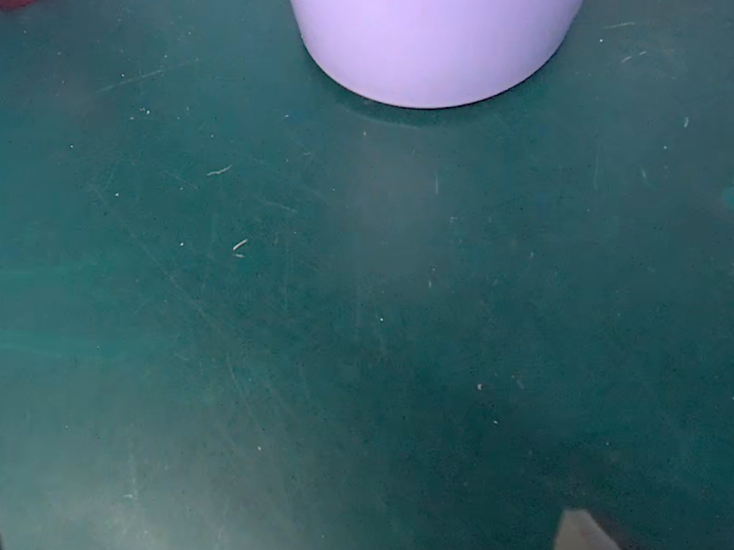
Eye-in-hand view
Operator: Is the point at (533, 421) farther from the camera than the point at (592, 192), or is it the other way around?
[A] the point at (592, 192)
[B] the point at (533, 421)
Robot: A
Operator: depth check: the point at (282, 295) vs the point at (132, 83), which is farther
[A] the point at (132, 83)
[B] the point at (282, 295)
Robot: A
Operator: How far is the point at (75, 152) from me, looking through this camera?
[A] 17 centimetres
[B] 120 centimetres
[C] 62 centimetres
[D] 33 centimetres
Robot: D
Operator: the camera and the point at (24, 210) less than 10 centimetres apart?
[A] Yes
[B] No
Robot: B
Operator: Give me the depth of the point at (668, 160).
[A] 15 centimetres
[B] 32 centimetres
Robot: B
